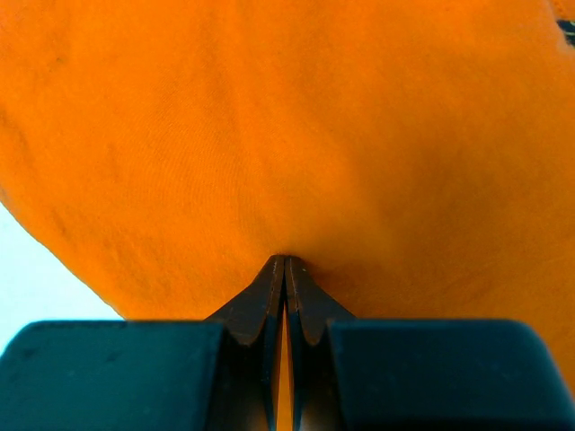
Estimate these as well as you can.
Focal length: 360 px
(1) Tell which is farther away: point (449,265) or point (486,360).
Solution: point (449,265)
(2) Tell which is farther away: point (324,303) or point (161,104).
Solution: point (161,104)
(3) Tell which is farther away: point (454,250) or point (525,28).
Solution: point (454,250)
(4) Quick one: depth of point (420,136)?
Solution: 4.8 inches
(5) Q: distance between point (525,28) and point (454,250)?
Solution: 2.9 inches
